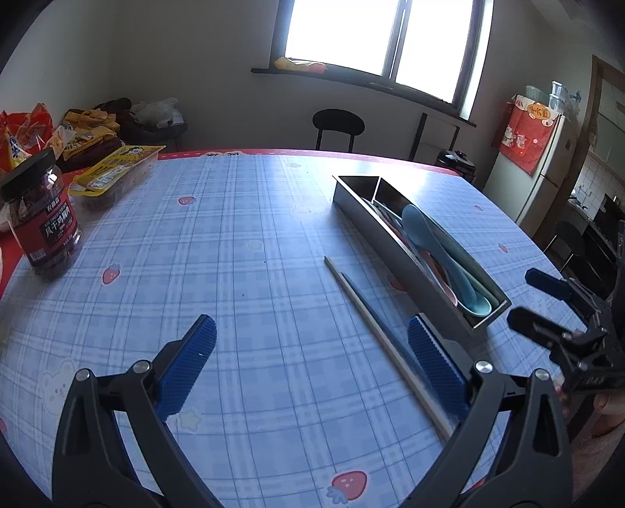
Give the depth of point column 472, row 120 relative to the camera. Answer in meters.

About 1.309 meters.

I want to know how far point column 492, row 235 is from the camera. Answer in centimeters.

About 39.1 centimeters.

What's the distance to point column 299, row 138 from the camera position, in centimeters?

About 118.0 centimeters.

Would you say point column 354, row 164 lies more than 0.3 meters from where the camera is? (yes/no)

Yes.

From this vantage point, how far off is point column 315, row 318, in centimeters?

About 20.7 centimeters.

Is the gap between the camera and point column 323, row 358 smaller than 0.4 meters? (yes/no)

Yes.

